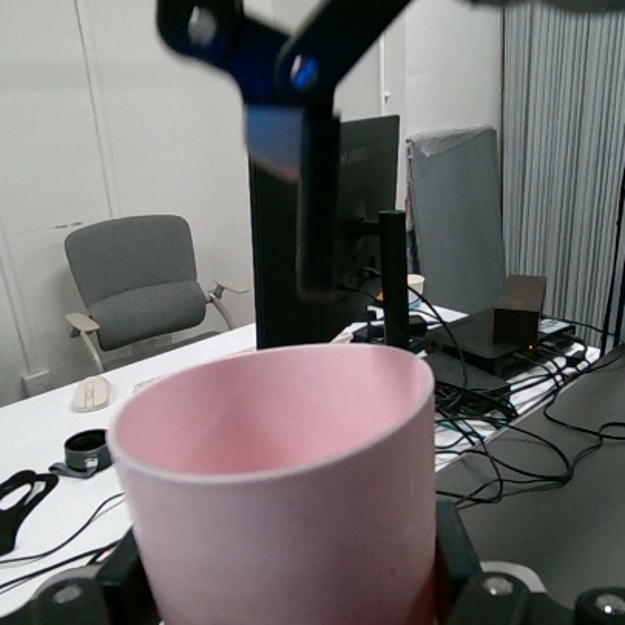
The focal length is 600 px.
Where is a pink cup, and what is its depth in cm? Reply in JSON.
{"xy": [269, 553], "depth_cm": 9.6}
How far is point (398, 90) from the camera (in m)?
2.105
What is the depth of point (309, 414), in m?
0.155
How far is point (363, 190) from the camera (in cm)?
95.9
